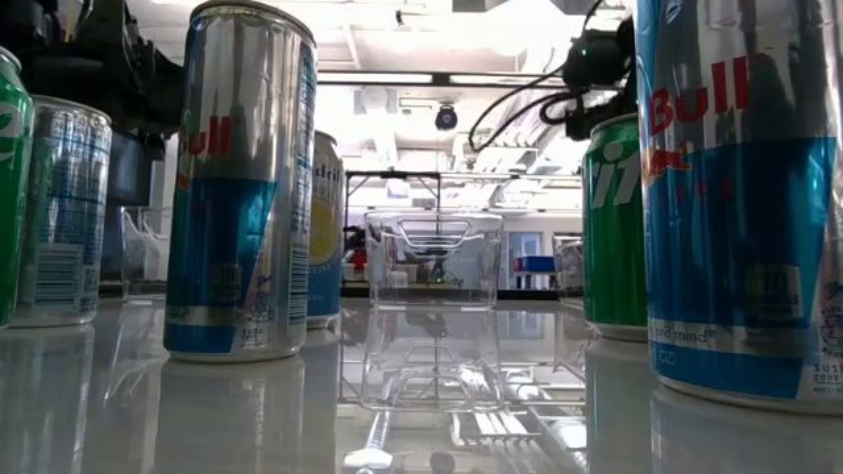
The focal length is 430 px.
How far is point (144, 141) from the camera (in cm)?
46.1
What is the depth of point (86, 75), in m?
0.38
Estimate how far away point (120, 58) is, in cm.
33.7
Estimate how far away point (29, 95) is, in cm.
36.7
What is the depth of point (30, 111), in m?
0.38
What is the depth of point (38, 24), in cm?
39.1
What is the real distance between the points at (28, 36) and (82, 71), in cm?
7.1
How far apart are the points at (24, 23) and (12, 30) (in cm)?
1.2
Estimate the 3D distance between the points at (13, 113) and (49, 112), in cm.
2.7
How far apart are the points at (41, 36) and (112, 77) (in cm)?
11.6
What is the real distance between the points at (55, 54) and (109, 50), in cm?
9.8
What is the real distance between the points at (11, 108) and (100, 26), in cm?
12.6
